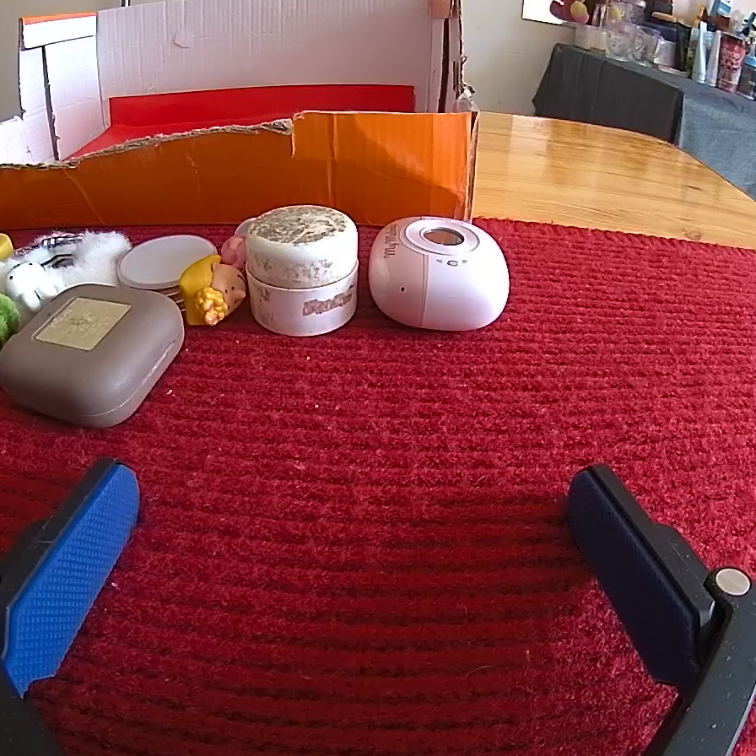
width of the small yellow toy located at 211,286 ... 2.0 centimetres.
